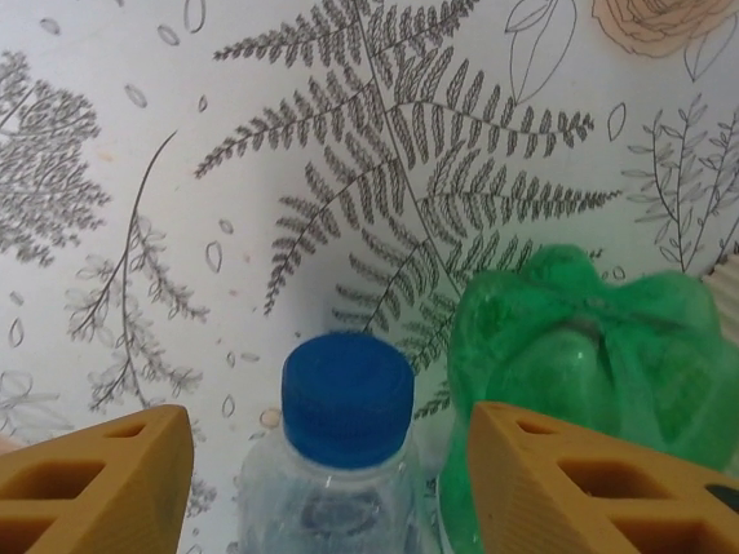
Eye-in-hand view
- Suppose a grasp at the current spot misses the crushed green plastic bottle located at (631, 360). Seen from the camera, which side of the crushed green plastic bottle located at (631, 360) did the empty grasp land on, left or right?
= left
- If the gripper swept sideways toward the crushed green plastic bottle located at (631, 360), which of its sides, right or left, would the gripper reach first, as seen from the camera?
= left
